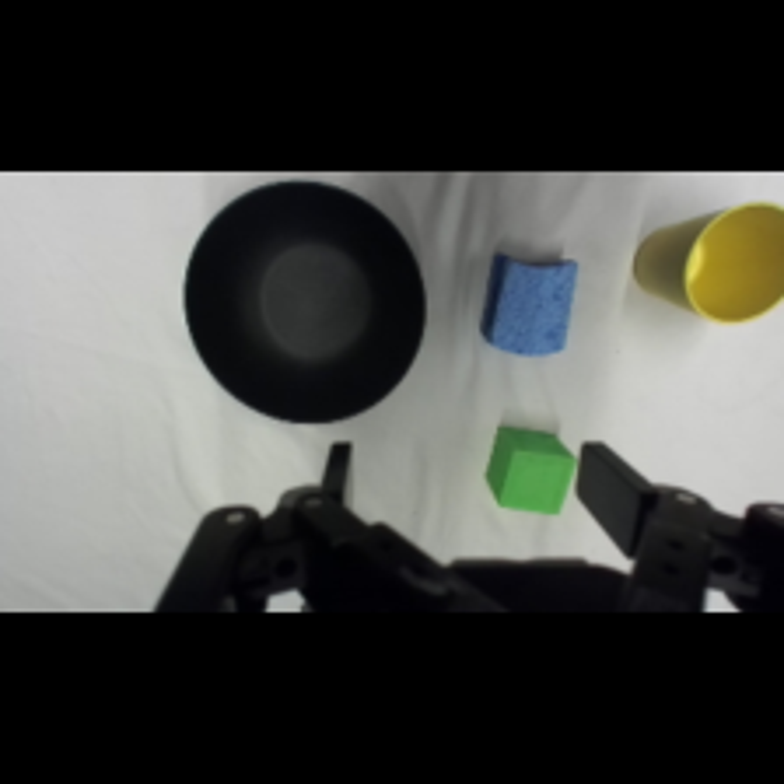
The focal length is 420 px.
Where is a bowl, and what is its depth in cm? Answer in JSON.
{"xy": [306, 302], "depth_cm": 36.4}
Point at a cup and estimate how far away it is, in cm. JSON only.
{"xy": [722, 264], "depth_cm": 33.6}
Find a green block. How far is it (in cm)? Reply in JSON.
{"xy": [530, 470], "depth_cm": 36.4}
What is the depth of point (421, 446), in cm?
40.9
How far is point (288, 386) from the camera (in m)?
0.36
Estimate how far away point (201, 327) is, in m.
0.33
